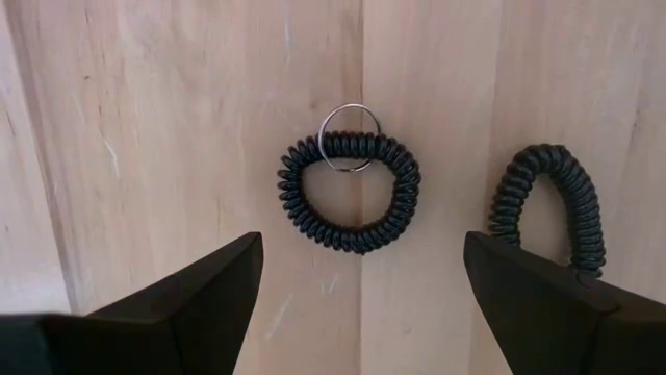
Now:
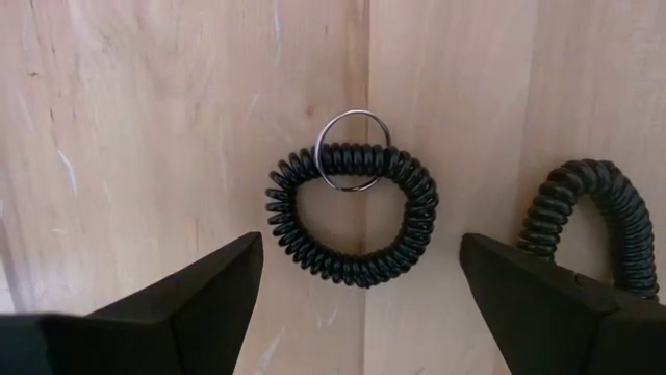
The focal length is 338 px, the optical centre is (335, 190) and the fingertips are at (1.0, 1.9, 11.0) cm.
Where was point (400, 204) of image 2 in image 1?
[389, 182]
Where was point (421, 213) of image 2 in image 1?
[406, 189]
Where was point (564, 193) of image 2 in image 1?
[525, 172]
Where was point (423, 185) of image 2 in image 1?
[406, 166]
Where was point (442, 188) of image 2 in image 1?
[423, 168]
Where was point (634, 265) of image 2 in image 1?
[585, 232]
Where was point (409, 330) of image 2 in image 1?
[400, 290]
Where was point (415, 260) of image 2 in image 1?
[403, 230]
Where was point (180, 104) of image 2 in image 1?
[206, 102]
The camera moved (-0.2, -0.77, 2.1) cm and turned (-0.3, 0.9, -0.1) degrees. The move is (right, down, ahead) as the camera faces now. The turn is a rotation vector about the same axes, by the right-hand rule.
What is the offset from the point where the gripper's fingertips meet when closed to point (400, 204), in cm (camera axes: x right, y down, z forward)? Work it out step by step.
In image 1: (389, 182)
Lens distortion: small
With the camera's turn undone = (389, 182) rotated by (0.3, -0.9, 0.1) degrees = (384, 180)
Shift in y = 180 − 204 = -24 px
Pixels from centre = 180 − 190 = -10 px
Depth = (focal length × move down − pixels from centre × move ahead) ÷ shift = (338 × (-0.77) − (-10) × 2.1) ÷ (-24) = (-260.26 − (-21)) ÷ (-24) = -239.26 ÷ (-24) = 10.0 cm
Right of the camera = (x − centre x) × depth ÷ focal length = (400 − 335) × 10.0 ÷ 338 = 1.9 cm
Down from the camera = (y − centre y) × depth ÷ focal length = (204 − 190) × 10.0 ÷ 338 = 0.4 cm
Offset = (right, down, depth) − fingertips = (1.9, 0.4, 10.0) − (1.0, 1.9, 11.0) = (0.9, -1.5, -1.0) cm
Would the fingertips close on that exact spot? maybe
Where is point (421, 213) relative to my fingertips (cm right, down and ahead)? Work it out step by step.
In image 1: (406, 189)
Lens distortion: small
With the camera's turn undone = (406, 189) rotated by (0.3, -0.9, 0.1) degrees = (400, 187)
Shift in y = 187 − 213 = -26 px
Pixels from centre = 187 − 190 = -3 px
Depth = (focal length × move down − pixels from centre × move ahead) ÷ shift = (338 × (-0.77) − (-3) × 2.1) ÷ (-26) = (-260.26 − (-6.3)) ÷ (-26) = -253.96 ÷ (-26) = 9.8 cm
Right of the camera = (x − centre x) × depth ÷ focal length = (421 − 335) × 9.8 ÷ 338 = 2.5 cm
Down from the camera = (y − centre y) × depth ÷ focal length = (213 − 190) × 9.8 ÷ 338 = 0.7 cm
Offset = (right, down, depth) − fingertips = (2.5, 0.7, 9.8) − (1.0, 1.9, 11.0) = (1.5, -1.2, -1.2) cm
Would the fingertips close on that exact spot? maybe
